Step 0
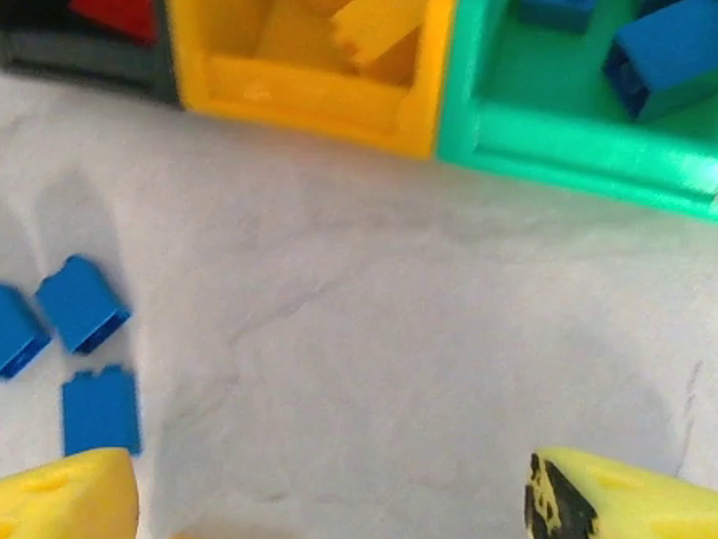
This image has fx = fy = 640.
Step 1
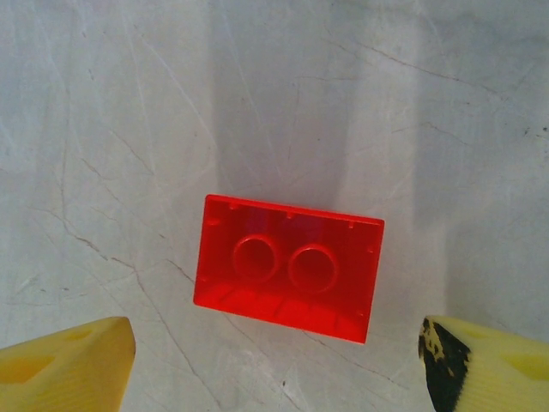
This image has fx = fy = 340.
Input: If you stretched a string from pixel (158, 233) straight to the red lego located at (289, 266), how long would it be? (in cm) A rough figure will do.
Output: 6
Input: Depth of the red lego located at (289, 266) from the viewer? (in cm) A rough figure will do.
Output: 9
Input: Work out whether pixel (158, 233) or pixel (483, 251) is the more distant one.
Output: pixel (158, 233)
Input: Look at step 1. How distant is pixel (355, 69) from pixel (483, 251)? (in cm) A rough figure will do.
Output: 7
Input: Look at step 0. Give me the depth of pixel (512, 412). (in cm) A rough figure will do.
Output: 26
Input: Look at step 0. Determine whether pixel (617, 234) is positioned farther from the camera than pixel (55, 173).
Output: No
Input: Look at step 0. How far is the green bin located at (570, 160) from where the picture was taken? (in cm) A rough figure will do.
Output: 25
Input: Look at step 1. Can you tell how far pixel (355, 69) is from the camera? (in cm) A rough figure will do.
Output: 10
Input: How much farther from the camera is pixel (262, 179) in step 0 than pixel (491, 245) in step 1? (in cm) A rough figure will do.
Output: 21
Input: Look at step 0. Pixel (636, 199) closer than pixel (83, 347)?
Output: Yes
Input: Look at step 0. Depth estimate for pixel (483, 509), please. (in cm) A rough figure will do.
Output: 26
